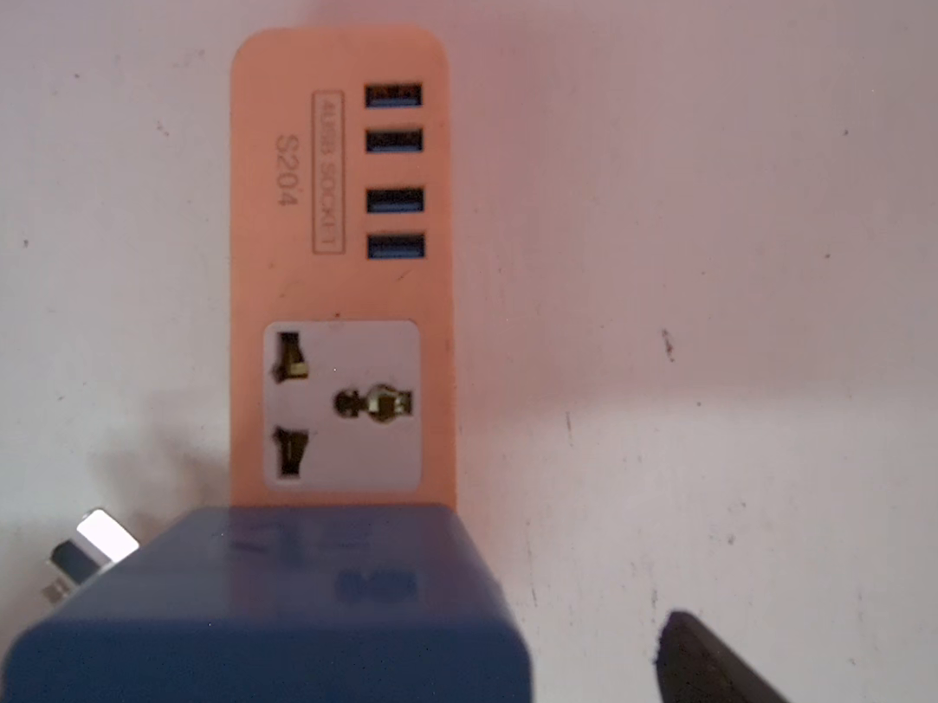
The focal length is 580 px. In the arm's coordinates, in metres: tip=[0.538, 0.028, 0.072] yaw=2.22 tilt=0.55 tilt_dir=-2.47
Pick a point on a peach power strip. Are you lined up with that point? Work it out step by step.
Peach power strip: at (339, 203)
Going straight down, the gripper lands at: (395, 546)
Offset right in the image ≈ -0.012 m
Offset up in the image ≈ 0.073 m
Image right, in the arm's axes = (cos(yaw), sin(yaw)) = (cos(2.22), sin(2.22)) = (-0.605, 0.797)
Image up, in the arm's axes = (-sin(yaw), cos(yaw)) = (-0.797, -0.605)
Move = offset right · image right + offset up · image up = -0.012 · (-0.605, 0.797) + 0.073 · (-0.797, -0.605) = (-0.051, -0.054) m
Goal = tip + move = (0.538, 0.028) + (-0.051, -0.054) = (0.487, -0.026) m
Length of the move = √((-0.051)² + (-0.054)²) = 0.074 m
Lined up (within 0.02 m)? 0.074 ≥ 0.02, so no
